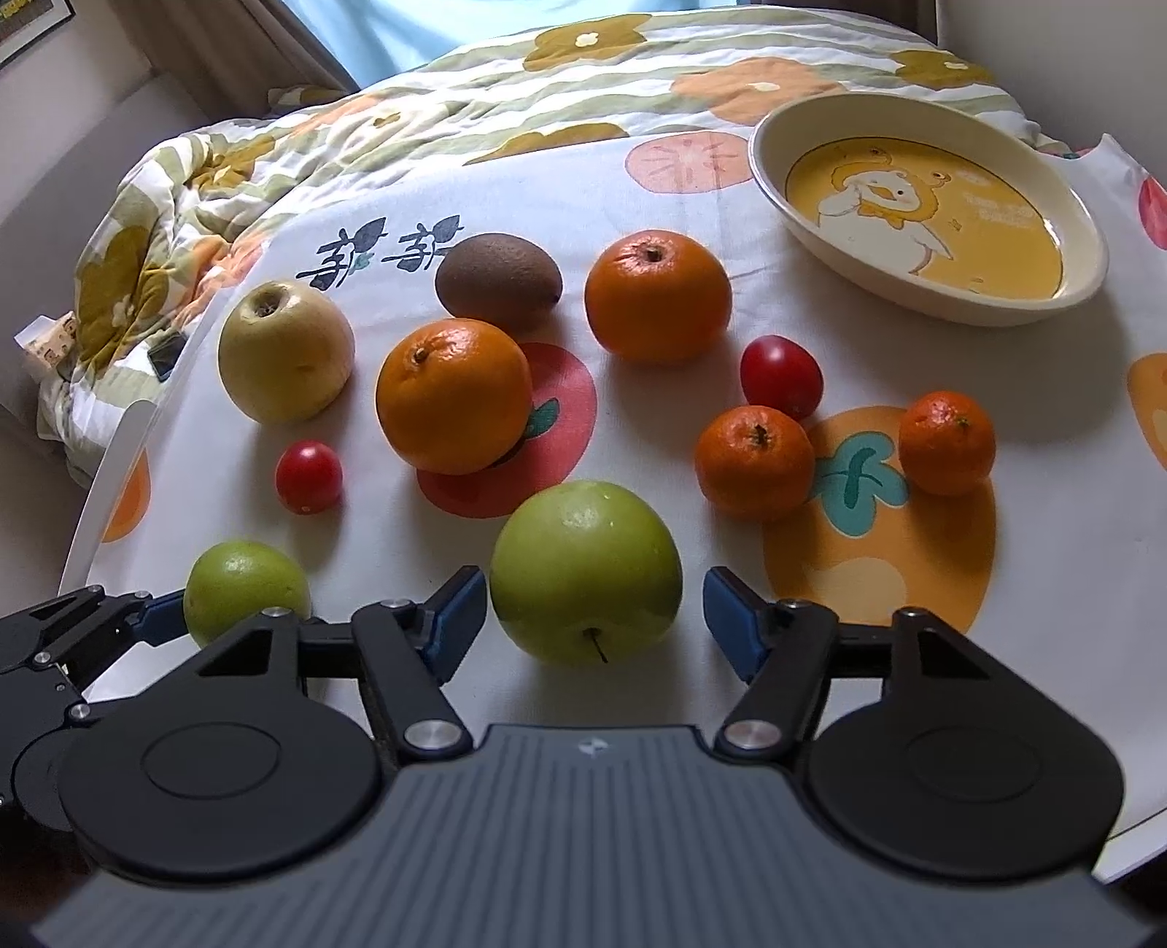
From which side should air be blown at the red fruit at <780, 373> to move it toward the photo's middle, right or left?
right
Approaching the red fruit at <780, 373> to sweep it apart from the green apple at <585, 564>: come at it from the right or left, in camera terms?
left
If the bowl at <925, 206> were nudged away from the picture's centre line, which way would it travel, left or right?
right
